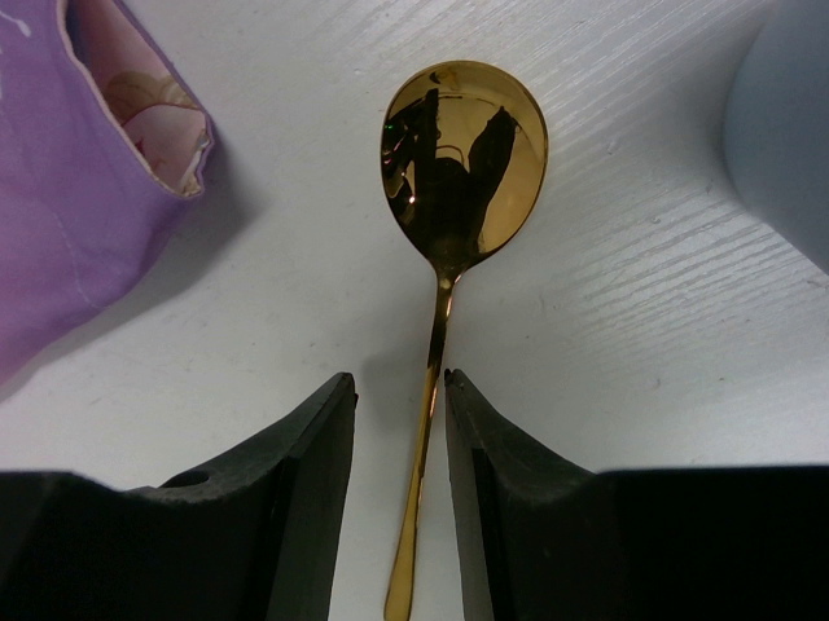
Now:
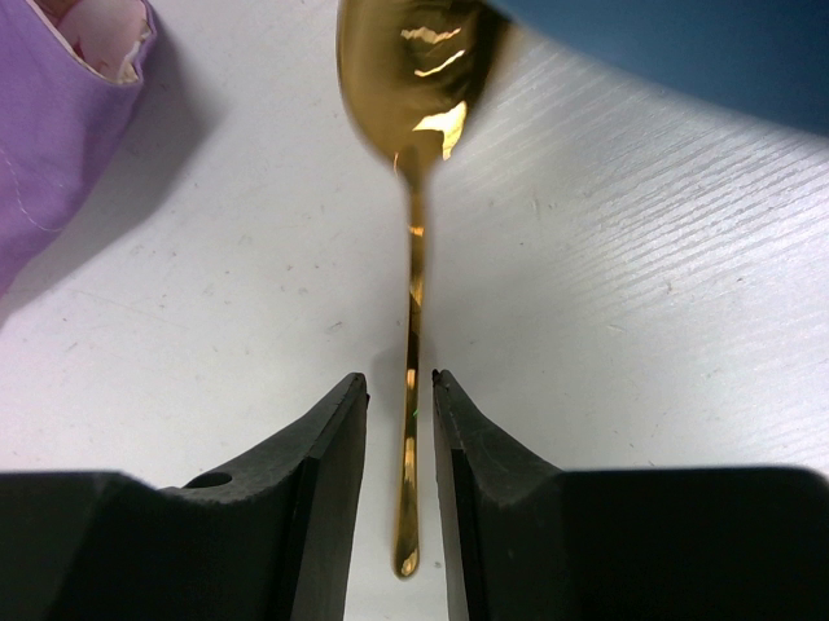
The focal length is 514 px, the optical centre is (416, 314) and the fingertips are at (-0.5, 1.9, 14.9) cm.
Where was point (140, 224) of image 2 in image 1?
[176, 296]
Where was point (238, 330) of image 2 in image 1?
[259, 396]
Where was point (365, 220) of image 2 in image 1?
[390, 305]
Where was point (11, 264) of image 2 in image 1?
[57, 332]
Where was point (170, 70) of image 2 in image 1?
[220, 168]
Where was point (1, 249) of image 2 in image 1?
[53, 321]
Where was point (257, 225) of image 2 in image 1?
[285, 305]
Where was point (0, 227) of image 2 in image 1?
[56, 302]
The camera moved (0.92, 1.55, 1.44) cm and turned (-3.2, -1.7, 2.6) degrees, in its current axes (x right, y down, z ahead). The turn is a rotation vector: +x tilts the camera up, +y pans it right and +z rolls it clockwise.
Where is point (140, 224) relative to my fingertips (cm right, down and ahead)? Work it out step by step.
In image 1: (176, 296)
Lens distortion: small
Corrected for the turn = (176, 296) rotated by (3.2, 1.7, -2.6) degrees = (192, 278)
Parallax in y = 278 − 224 = 54 px
Pixels from centre = 278 − 314 = -36 px
Depth = (focal length × move down − pixels from centre × move ahead) ÷ parallax = (514 × 1.55 − (-36) × 1.44) ÷ 54 = (796.7 − (-51.84)) ÷ 54 = 848.54 ÷ 54 = 15.7 cm
Right of the camera = (x − centre x) × depth ÷ focal length = (140 − 416) × 15.7 ÷ 514 = -8.4 cm
Down from the camera = (y − centre y) × depth ÷ focal length = (224 − 314) × 15.7 ÷ 514 = -2.7 cm
Offset = (right, down, depth) − fingertips = (-8.4, -2.7, 15.7) − (-0.5, 1.9, 14.9) = (-7.9, -4.6, 0.8) cm
Would the fingertips close on that exact spot? no
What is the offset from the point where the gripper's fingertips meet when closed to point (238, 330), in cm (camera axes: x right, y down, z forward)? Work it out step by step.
In image 1: (259, 396)
Lens distortion: small
Corrected for the turn = (259, 396) rotated by (3.2, 1.7, -2.6) degrees = (280, 373)
Parallax in y = 373 − 330 = 43 px
Pixels from centre = 373 − 314 = 59 px
Depth = (focal length × move down − pixels from centre × move ahead) ÷ parallax = (514 × 1.55 − 59 × 1.44) ÷ 43 = (796.7 − 84.96) ÷ 43 = 711.74 ÷ 43 = 16.6 cm
Right of the camera = (x − centre x) × depth ÷ focal length = (238 − 416) × 16.6 ÷ 514 = -5.7 cm
Down from the camera = (y − centre y) × depth ÷ focal length = (330 − 314) × 16.6 ÷ 514 = 0.5 cm
Offset = (right, down, depth) − fingertips = (-5.7, 0.5, 16.6) − (-0.5, 1.9, 14.9) = (-5.2, -1.4, 1.7) cm
Would the fingertips close on that exact spot? no
